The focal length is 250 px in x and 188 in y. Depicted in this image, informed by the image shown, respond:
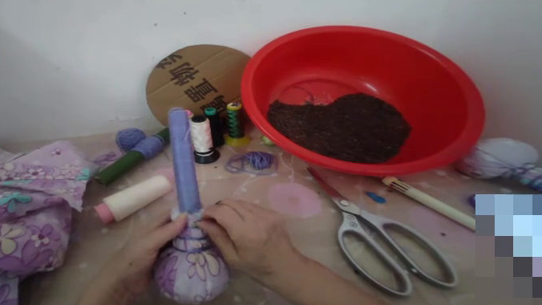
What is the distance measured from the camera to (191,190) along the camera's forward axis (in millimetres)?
309

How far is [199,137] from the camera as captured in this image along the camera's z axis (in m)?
0.487

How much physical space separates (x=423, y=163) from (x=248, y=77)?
1.089 feet

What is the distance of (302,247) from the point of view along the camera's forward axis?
0.399 m

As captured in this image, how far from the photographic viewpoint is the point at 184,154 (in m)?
0.305

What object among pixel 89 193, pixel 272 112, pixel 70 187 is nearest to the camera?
pixel 70 187

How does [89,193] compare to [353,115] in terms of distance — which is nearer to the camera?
[89,193]

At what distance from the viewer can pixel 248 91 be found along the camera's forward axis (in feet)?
1.487

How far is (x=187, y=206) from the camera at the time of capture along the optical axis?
0.301 metres

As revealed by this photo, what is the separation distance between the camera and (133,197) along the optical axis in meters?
0.375

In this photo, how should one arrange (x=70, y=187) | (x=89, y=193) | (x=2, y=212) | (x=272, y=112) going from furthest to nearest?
(x=272, y=112) → (x=89, y=193) → (x=70, y=187) → (x=2, y=212)

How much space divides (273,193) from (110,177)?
0.966 ft

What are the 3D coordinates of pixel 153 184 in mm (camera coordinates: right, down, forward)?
(-189, 74, 401)

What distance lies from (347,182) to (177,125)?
1.087ft

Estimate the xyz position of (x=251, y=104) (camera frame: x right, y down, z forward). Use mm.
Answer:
(-32, -111, 448)

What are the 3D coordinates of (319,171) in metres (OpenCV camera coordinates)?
(0.079, 0.042, 0.522)

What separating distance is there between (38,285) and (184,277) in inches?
8.48

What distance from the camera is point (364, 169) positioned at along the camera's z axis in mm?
484

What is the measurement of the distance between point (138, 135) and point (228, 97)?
0.242 metres

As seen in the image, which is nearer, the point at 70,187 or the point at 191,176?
the point at 191,176

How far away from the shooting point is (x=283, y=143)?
0.445 meters

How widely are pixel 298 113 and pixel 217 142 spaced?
0.654ft

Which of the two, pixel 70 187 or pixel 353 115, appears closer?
pixel 70 187
